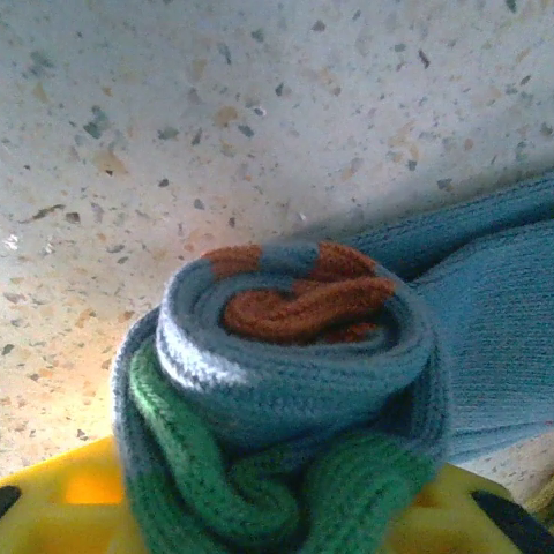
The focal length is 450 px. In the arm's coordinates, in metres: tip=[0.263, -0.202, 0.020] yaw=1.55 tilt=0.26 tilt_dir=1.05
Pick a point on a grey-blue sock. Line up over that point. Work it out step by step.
Grey-blue sock: pixel (289, 375)
Spot straight below the gripper: (228, 390)
Gap right in the picture: about 0.004 m
Gap up in the picture: about 0.034 m
Picture right, in the arm's axes = (cos(yaw), sin(yaw)) = (cos(1.55), sin(1.55)) = (0.021, 1.000)
Picture up, in the arm's axes = (-sin(yaw), cos(yaw)) = (-1.000, 0.021)
Move = gap right * picture right + gap up * picture up = 0.004 * (0.021, 1.000) + 0.034 * (-1.000, 0.021) = (-0.034, 0.005) m
Target = tip + move = (0.263, -0.202) + (-0.034, 0.005) = (0.229, -0.197) m
Distance to move = sqrt((-0.034)^2 + 0.005^2) = 0.034 m
Lined up to begin with (within 0.02 m)? 0.034 >= 0.02, so no
